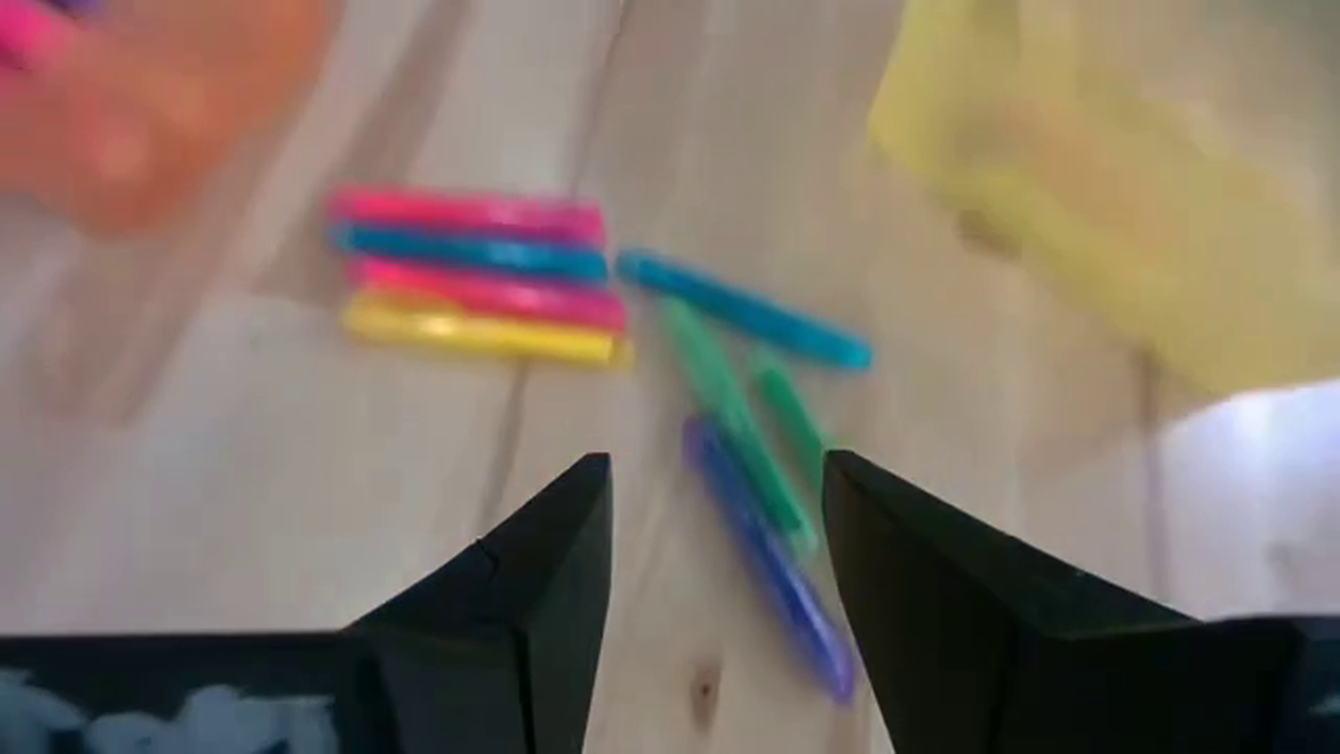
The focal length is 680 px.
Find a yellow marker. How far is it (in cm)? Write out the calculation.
Position in the image: (384, 317)
Opposite edges: (346, 311), (629, 359)
Size in pixels = √((629 − 346)² + (359 − 311)²) = 287 px
Real size ≈ 8.7 cm
Distance from the camera = focal length × real size ÷ size in pixels = 680 × 8.7 ÷ 287 = 20.6 cm
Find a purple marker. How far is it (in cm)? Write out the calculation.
Position in the image: (811, 629)
Opposite edges: (688, 422), (853, 694)
Size in pixels = √((853 − 688)² + (694 − 422)²) = 318 px
Real size ≈ 9.1 cm
Distance from the camera = focal length × real size ÷ size in pixels = 680 × 9.1 ÷ 318 = 19.5 cm
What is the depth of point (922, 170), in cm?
26.2
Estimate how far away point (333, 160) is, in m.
0.23
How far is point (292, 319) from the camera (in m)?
0.21
